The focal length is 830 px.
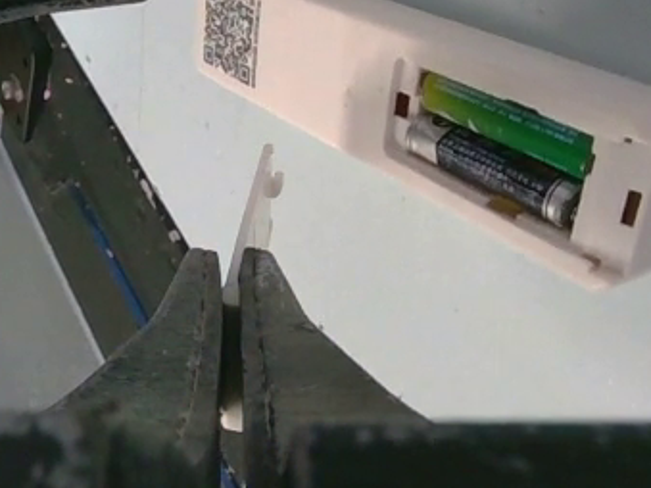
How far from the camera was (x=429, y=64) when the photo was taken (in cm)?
17.8

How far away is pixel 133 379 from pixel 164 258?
0.878 feet

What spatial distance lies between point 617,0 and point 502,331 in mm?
83

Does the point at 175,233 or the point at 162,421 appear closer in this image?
the point at 162,421

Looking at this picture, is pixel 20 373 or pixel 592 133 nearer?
pixel 592 133

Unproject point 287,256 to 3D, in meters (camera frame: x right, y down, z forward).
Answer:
(-0.013, 0.004, 0.274)

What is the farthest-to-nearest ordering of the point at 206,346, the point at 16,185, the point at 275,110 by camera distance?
the point at 16,185 → the point at 275,110 → the point at 206,346

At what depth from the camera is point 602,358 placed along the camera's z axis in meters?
0.187

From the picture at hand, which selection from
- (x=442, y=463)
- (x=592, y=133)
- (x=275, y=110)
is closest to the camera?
(x=442, y=463)

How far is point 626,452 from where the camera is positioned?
3.6cm

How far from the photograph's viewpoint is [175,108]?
31.3 cm

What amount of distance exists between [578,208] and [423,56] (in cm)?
4.7

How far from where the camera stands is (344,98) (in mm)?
200

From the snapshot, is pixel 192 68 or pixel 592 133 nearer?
pixel 592 133

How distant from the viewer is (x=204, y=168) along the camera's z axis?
305 millimetres

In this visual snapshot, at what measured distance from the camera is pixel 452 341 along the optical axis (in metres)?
0.223

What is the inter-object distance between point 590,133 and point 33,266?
41.1 cm

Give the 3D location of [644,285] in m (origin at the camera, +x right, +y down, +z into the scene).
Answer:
(0.063, 0.008, 0.175)

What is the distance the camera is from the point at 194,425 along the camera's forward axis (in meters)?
0.073

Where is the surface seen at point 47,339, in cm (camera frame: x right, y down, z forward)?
(-17.2, 5.8, 50.0)

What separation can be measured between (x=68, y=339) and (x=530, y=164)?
361mm

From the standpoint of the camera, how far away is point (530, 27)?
17.9 cm

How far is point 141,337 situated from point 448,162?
0.328 feet
